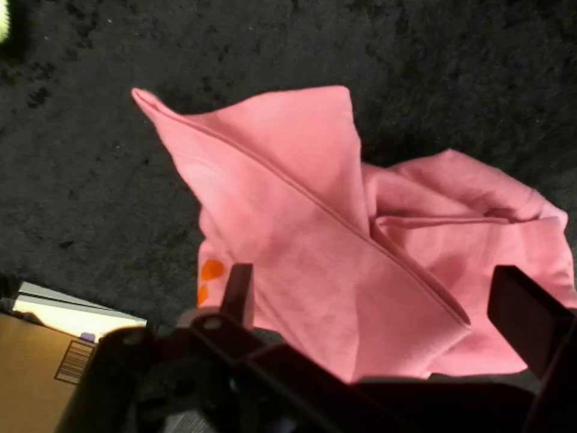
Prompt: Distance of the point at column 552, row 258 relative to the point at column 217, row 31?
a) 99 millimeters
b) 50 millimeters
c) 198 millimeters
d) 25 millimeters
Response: c)

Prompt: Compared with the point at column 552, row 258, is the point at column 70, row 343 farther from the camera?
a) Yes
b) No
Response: a)

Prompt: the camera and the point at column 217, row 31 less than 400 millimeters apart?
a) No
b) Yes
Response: b)

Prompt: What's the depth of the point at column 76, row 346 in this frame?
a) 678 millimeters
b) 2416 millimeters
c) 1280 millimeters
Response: a)

